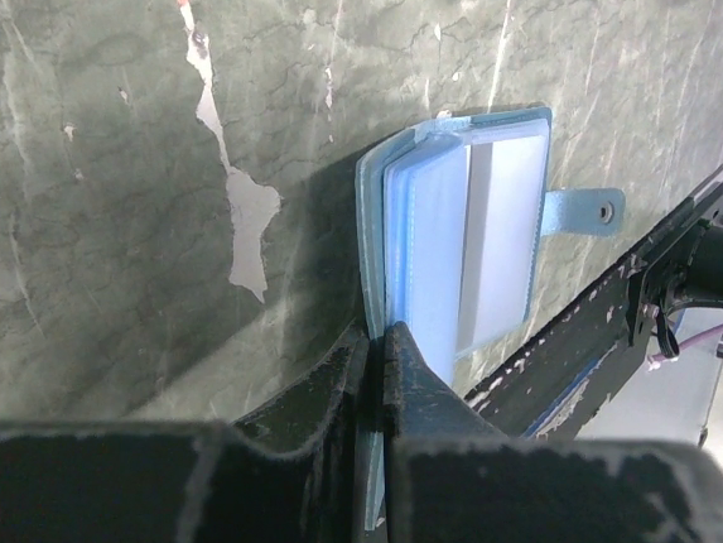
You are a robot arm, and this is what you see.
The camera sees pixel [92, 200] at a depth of 0.122 m.
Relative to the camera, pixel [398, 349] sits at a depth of 0.118 m.
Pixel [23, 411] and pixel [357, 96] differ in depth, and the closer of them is pixel [23, 411].
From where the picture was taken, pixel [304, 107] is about 0.151 m away.
